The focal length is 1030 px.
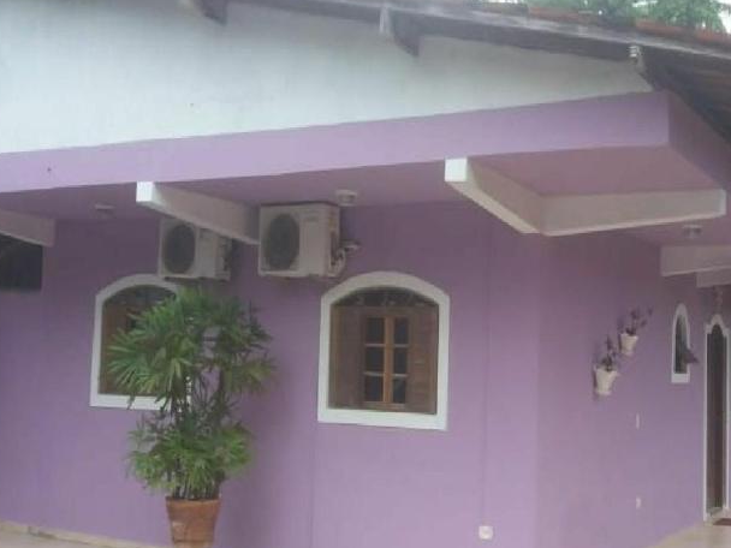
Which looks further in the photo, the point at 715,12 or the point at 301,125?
the point at 715,12

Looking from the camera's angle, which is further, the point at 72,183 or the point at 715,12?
the point at 715,12

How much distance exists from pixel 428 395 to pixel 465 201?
1.45 m

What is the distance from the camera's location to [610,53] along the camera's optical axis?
5.45 meters

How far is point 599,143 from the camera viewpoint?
18.2 feet

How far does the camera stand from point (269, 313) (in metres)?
8.34

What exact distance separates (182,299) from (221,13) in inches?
79.4

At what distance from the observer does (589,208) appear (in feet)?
22.6

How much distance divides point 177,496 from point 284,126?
2752mm

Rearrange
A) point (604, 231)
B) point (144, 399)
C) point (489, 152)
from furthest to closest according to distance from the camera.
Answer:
point (144, 399)
point (604, 231)
point (489, 152)

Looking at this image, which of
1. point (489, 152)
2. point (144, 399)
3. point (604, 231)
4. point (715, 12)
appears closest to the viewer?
point (489, 152)

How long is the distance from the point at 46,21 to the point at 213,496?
3.80 m

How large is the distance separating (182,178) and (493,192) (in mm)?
2243

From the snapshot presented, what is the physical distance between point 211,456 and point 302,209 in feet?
6.31

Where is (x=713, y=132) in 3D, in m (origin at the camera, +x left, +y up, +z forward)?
(-2.15, 0.87, 6.24)

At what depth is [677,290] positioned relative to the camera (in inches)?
397

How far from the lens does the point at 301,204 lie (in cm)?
783

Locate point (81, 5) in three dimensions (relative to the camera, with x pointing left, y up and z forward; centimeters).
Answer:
(210, 199, 787)

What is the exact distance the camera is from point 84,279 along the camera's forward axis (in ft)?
31.0

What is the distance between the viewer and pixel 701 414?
10.9 meters

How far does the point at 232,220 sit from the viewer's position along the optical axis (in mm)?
7948

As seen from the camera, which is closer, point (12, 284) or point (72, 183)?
point (72, 183)

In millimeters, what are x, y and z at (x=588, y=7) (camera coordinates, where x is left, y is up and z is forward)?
(-5007, 5982, 22929)
